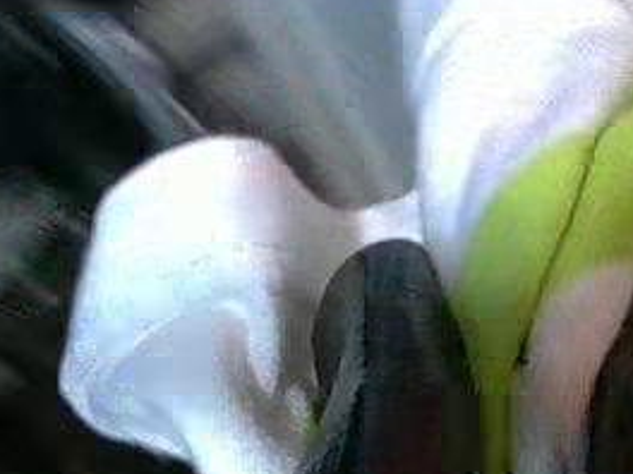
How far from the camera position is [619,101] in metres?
0.086

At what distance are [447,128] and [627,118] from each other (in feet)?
0.053

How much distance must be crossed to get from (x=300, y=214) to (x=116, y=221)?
2.7cm

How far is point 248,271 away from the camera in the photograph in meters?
0.112

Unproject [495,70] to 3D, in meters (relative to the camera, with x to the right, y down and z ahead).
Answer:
(0.017, -0.016, 0.091)

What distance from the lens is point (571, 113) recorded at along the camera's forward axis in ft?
0.274

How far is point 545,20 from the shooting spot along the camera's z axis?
0.095 m

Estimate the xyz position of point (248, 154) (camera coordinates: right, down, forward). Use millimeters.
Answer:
(-9, -11, 134)

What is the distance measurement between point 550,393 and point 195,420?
0.046 meters

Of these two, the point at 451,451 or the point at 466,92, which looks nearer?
the point at 451,451

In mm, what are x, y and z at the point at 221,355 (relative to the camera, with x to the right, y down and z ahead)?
(-10, 13, 107)

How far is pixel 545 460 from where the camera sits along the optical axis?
0.227 ft

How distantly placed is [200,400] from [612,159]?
52 mm

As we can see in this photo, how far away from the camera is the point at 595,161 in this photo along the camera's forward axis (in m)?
0.078

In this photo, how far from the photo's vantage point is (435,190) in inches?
3.41

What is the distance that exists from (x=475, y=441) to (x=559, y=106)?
0.107ft

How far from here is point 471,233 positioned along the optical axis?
8.0 cm

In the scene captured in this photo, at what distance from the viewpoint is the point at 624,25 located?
0.095 meters
